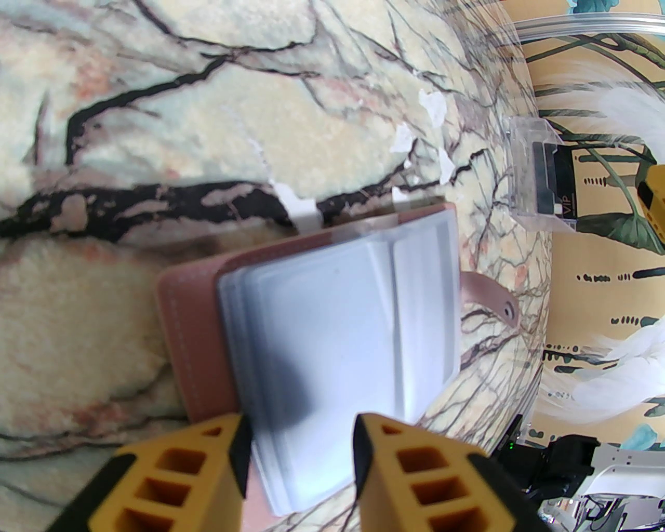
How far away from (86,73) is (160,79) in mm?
22

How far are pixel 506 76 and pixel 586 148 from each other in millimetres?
355

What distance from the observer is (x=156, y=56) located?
80 millimetres

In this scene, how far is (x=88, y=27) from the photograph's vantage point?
0.211 ft

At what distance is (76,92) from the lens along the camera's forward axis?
0.066 metres

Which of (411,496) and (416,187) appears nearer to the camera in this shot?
(411,496)

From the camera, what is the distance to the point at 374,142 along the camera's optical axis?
145mm

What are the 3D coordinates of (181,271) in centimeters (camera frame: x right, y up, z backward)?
(-3.1, -0.4, -8.4)

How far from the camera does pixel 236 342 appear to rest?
3.58 inches

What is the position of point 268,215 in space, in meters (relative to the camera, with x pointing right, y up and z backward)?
(-0.011, 0.013, -0.109)

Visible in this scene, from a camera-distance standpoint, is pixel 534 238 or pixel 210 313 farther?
pixel 534 238

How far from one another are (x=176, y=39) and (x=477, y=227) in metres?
0.225

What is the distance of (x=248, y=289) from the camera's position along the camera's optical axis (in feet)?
0.300

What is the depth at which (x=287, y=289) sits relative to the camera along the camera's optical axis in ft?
0.325

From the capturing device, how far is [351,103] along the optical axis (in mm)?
134

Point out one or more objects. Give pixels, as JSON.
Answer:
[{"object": "clear stand", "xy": [524, 171]}]

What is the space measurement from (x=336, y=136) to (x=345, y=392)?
3.77 inches

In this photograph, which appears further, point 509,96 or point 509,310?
point 509,96
